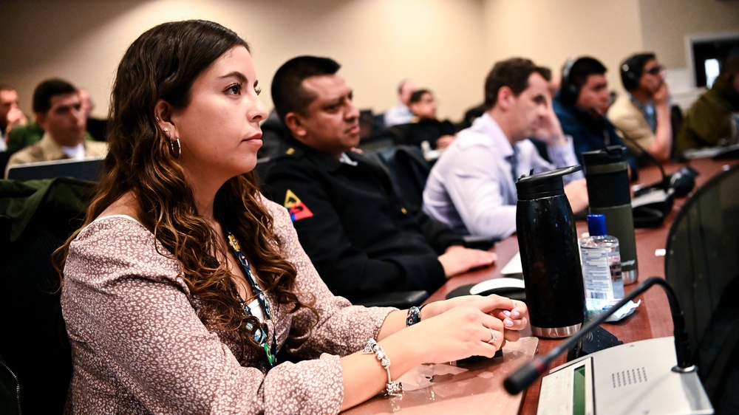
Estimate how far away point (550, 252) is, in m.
1.013
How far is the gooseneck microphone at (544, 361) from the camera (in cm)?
65.7
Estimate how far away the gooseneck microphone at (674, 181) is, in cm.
246.3
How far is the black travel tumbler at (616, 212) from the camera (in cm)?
134.9
